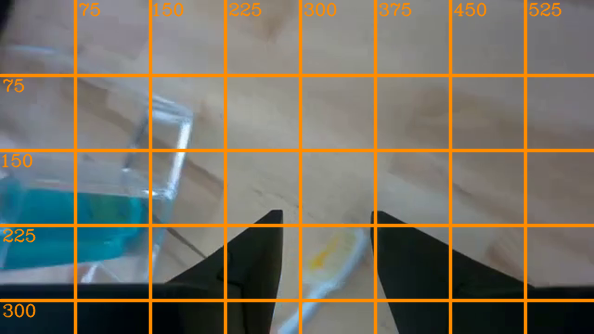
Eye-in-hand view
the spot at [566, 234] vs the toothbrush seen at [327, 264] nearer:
The spot at [566, 234].
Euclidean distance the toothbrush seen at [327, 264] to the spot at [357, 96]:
8.3 centimeters.
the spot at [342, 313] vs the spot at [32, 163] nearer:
The spot at [342, 313].
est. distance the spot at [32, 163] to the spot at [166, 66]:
19.1 centimeters.
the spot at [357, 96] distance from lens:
14.9 centimeters.
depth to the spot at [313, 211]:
15.1 centimeters.
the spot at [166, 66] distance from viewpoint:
22.1 centimeters.
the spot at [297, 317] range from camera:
14.6 centimeters.
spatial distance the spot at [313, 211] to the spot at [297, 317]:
5.2 centimeters.
